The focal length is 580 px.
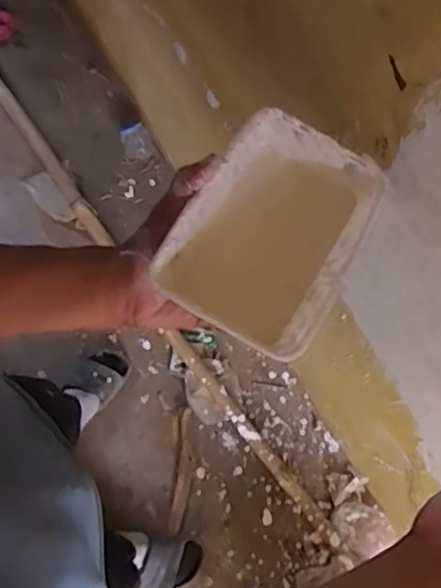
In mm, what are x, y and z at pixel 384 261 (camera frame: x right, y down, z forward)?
(175, -35, 606)

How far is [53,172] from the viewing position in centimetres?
141.3

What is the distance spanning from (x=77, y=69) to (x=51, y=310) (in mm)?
1345

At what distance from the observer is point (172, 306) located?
44.0 centimetres

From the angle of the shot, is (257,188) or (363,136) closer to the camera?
(257,188)

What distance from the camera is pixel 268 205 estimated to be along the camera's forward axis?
480mm

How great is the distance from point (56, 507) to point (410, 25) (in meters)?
0.458

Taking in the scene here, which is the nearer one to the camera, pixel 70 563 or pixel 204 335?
pixel 70 563

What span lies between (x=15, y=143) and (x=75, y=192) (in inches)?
8.85

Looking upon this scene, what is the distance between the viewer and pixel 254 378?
4.530 feet

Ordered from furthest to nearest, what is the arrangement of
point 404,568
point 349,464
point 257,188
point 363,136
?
point 349,464 > point 363,136 > point 257,188 > point 404,568

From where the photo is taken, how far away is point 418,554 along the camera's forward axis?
0.343 metres

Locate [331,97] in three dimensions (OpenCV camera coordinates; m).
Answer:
(0.111, -0.196, 0.553)

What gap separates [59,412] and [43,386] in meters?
0.038

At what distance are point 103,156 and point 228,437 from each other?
2.631 feet

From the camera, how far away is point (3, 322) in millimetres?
427

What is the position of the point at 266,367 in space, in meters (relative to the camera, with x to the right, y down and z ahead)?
(0.111, 0.171, 1.381)

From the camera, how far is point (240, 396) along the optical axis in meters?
1.371

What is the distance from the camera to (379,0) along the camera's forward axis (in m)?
0.405

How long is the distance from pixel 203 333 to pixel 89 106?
0.699m

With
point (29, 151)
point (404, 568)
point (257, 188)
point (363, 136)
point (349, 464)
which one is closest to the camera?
point (404, 568)

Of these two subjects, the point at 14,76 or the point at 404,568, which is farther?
the point at 14,76

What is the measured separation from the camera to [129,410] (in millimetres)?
1358
